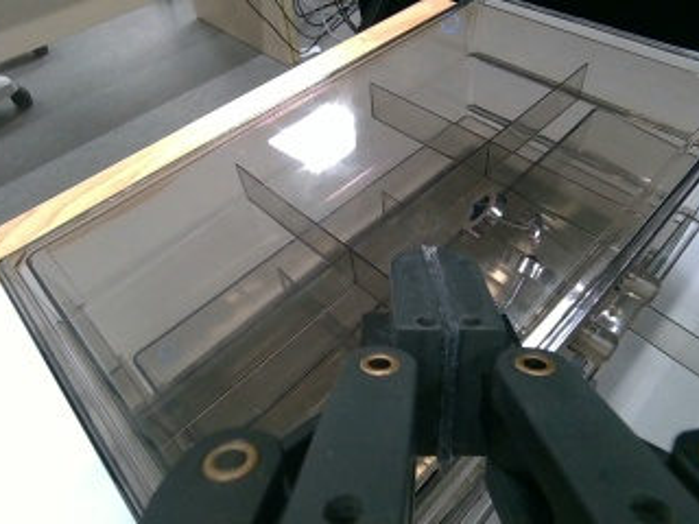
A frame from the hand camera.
> The spot at (116, 446) and the spot at (665, 97): which is further from the camera?
a) the spot at (116, 446)
b) the spot at (665, 97)
b)
> Straight-line distance, the spot at (116, 446) to the spot at (129, 258)?
a) 2.0 centimeters
b) 8.4 centimeters
c) 4.1 centimeters
b)
> Of the two, the spot at (147, 271) and the spot at (171, 79), which is closest to the camera?
a) the spot at (147, 271)
b) the spot at (171, 79)
a)
> Please determine how far apart the spot at (140, 84) and the spot at (147, 271) are.
a) 161.9 centimeters
b) 300.3 centimeters
a)
> i need the depth for the spot at (129, 258)
a) 29.6 centimeters
b) 17.2 centimeters
b)
